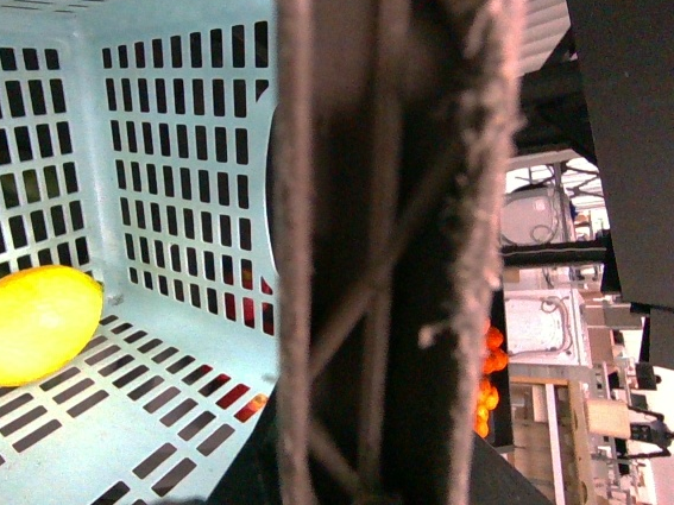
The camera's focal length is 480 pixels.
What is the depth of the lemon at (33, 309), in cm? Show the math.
Physical size: about 7.2 cm
Edge pixels: (0, 386), (53, 265)
Apparent size = sqrt((53 - 0)^2 + (386 - 265)^2) = 132 px
Distance = focal length * physical size / apparent size = 480 * 7.2 / 132 = 26.2 cm
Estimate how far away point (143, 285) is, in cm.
34.8
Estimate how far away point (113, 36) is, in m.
0.284
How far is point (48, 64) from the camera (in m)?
0.287
